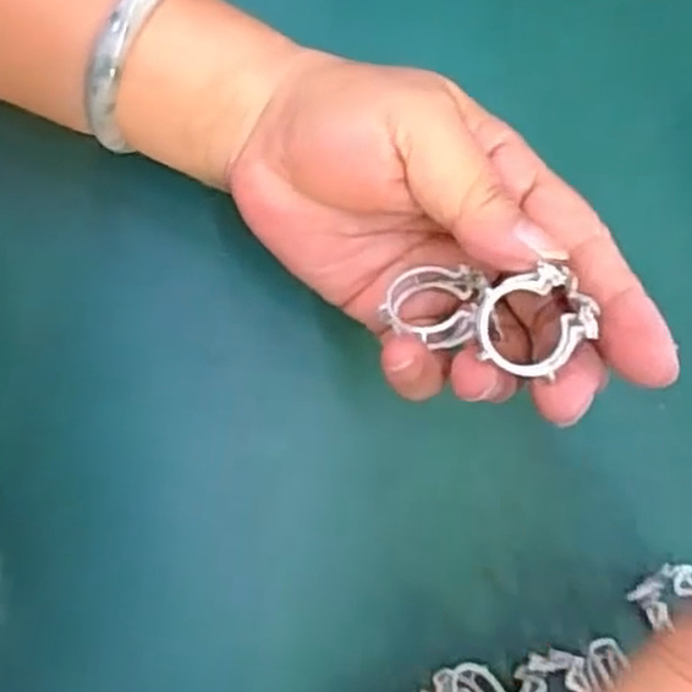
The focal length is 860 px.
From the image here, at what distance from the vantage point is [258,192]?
0.836ft

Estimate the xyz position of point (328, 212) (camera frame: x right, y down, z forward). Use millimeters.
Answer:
(-6, -41, 255)

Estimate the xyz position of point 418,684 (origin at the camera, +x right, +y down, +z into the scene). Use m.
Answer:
(0.021, 0.103, 0.309)

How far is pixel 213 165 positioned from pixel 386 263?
64 millimetres

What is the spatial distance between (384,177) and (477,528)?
5.59 inches

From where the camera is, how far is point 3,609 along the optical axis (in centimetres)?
29.4

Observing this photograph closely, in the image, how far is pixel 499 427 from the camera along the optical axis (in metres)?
0.33

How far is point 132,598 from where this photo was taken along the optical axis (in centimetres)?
30.4

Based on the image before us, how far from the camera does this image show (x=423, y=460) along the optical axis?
32.3 centimetres

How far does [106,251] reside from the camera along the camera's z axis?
1.036ft

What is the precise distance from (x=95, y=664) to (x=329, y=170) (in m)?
0.18

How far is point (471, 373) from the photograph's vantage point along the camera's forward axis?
235 millimetres

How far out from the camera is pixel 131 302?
0.32m

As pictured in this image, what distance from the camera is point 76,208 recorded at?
1.023 feet

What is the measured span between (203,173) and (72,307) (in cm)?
7.8

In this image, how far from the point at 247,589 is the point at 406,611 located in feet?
0.17

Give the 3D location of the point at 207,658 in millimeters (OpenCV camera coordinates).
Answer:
(-47, 98, 305)

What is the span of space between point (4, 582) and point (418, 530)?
0.458 ft
